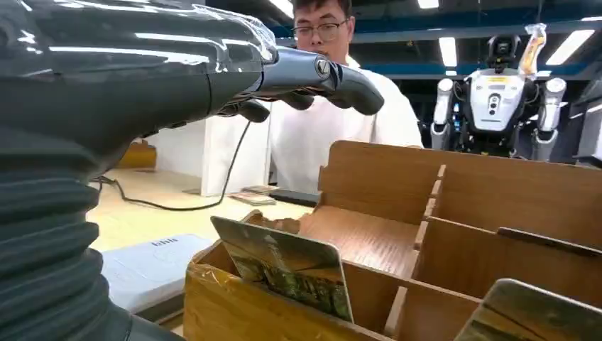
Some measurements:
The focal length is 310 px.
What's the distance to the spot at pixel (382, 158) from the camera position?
around 24.1 cm

